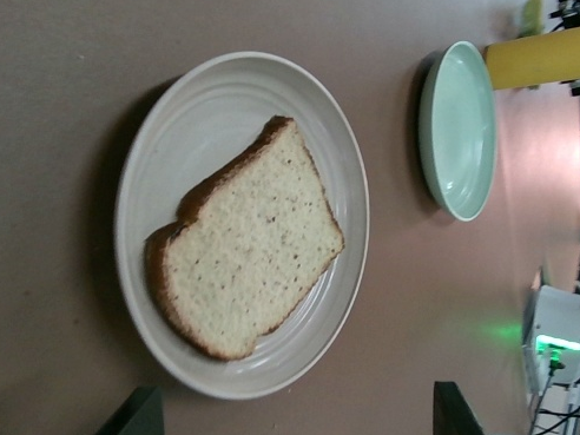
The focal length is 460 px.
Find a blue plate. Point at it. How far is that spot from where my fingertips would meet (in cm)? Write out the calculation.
Where the fingertips would meet: at (301, 393), depth ≈ 16.4 cm
Blue plate: at (459, 122), depth ≈ 56.0 cm
Ahead = object depth - fingertip depth = 56.0 - 16.4 = 39.6 cm
Right of the fingertips ≈ 16.9 cm
Down from the fingertips ≈ -18.3 cm
Straight-line distance = sqrt(ahead^2 + right^2 + down^2) = sqrt(39.6^2 + 16.9^2 + (-18.3)^2) = 46.8 cm
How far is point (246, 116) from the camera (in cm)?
27.5
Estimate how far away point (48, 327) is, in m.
0.196
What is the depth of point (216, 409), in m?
0.273
